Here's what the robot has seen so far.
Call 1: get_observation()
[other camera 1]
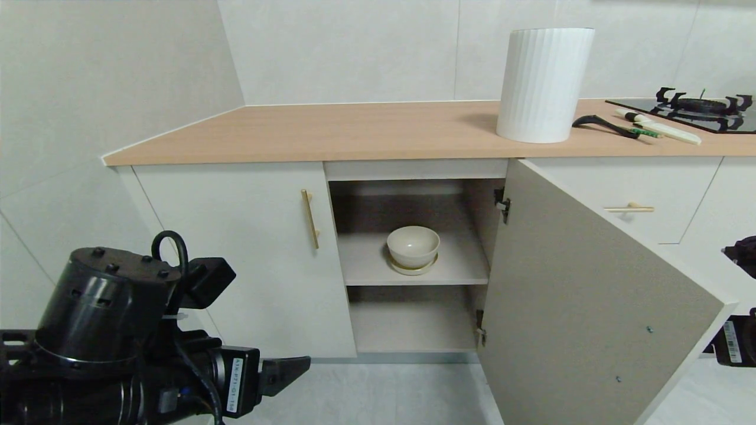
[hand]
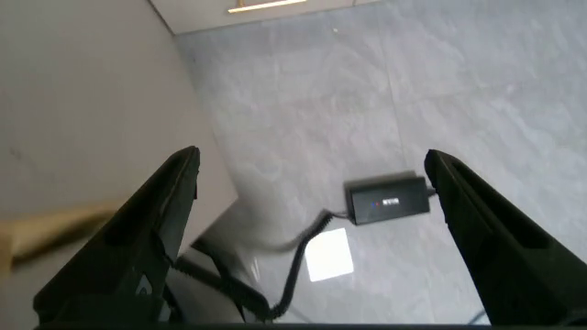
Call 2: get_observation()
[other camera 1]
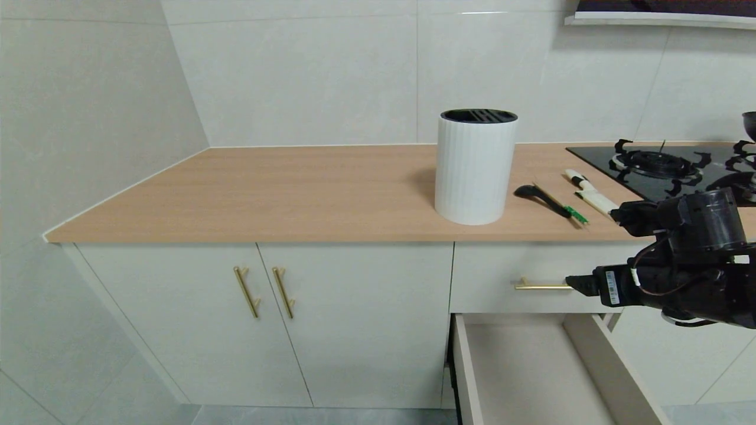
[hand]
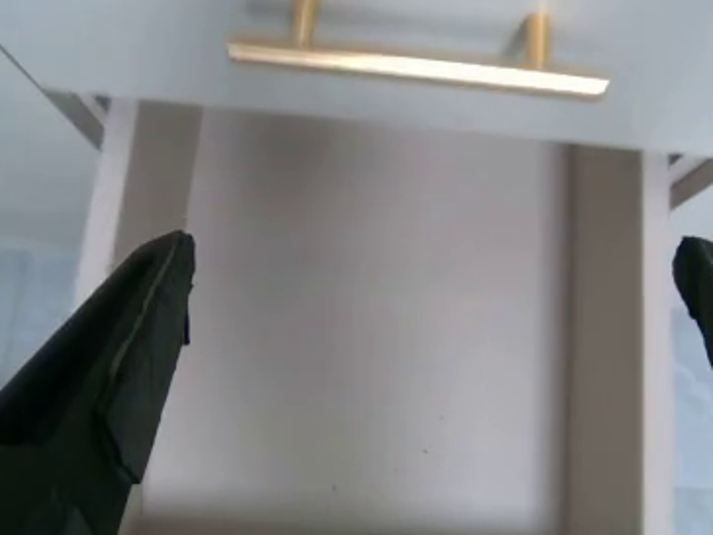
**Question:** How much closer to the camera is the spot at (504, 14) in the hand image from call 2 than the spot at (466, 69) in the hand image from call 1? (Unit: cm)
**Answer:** 56.5

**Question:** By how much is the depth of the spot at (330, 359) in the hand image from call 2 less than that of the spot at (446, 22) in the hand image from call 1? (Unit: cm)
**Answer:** 30.9

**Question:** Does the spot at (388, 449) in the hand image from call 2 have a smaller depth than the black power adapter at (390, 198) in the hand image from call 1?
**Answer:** Yes.

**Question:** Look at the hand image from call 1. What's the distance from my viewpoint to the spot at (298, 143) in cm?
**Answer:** 79.0

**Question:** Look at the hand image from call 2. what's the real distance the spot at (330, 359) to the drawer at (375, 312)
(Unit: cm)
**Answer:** 5.3

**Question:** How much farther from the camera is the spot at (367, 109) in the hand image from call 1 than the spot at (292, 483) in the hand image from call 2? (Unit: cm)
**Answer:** 30.2

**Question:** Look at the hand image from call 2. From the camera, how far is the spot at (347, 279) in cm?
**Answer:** 52.7

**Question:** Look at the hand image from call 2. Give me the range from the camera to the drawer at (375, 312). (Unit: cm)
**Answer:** 52.7

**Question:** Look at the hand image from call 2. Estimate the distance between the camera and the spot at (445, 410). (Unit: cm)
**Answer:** 51.4

